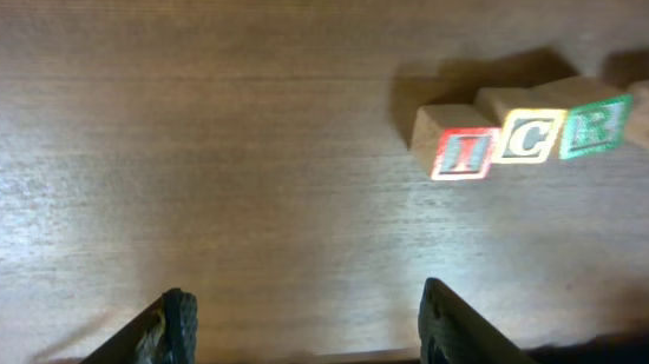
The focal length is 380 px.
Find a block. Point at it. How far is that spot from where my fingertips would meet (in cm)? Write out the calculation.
Where the fingertips would meet: pixel (290, 308), depth ≈ 9.5 cm
Block: pixel (454, 137), depth ≈ 18.2 cm
Ahead = object depth - fingertip depth = 18.2 - 9.5 = 8.7 cm
Right of the fingertips ≈ 7.7 cm
Down from the fingertips ≈ -5.1 cm
Straight-line distance = √(ahead² + right² + down²) = √(8.7² + 7.7² + (-5.1)²) = 12.7 cm
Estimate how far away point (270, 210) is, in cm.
23.2
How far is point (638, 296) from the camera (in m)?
0.32
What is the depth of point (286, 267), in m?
0.26
